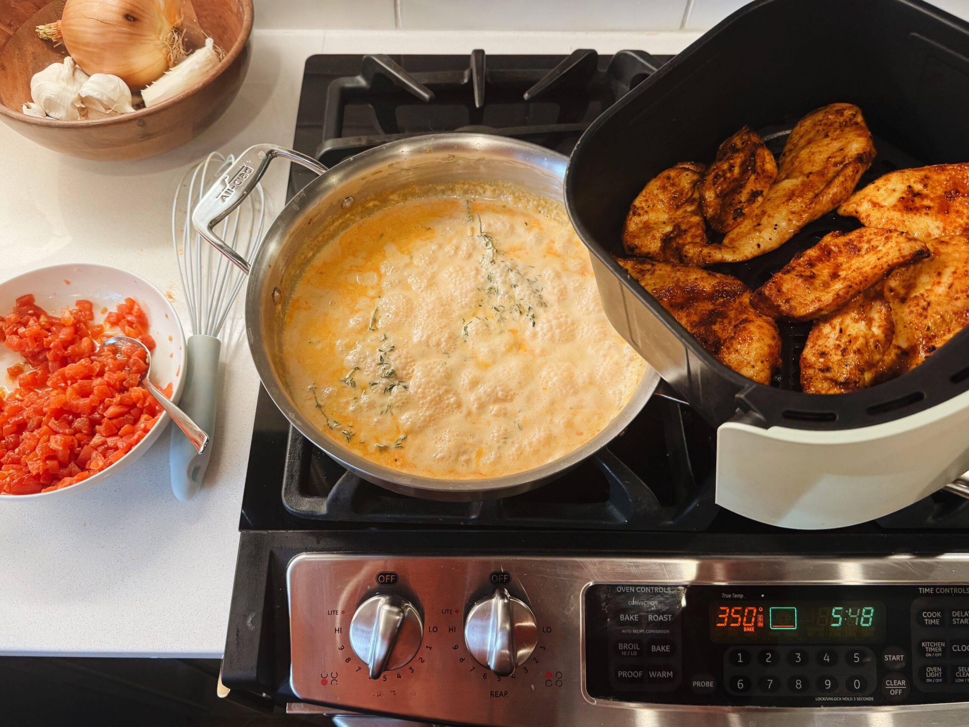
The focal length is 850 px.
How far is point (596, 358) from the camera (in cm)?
67.8
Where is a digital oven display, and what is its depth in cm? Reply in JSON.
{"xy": [798, 622], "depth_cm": 57.9}
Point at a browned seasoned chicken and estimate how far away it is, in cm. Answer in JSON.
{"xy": [799, 185], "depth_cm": 57.3}
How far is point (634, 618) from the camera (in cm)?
58.2
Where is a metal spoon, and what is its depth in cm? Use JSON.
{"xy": [164, 400], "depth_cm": 63.4}
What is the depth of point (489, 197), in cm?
75.4
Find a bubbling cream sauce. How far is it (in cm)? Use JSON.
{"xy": [455, 338], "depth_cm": 68.7}
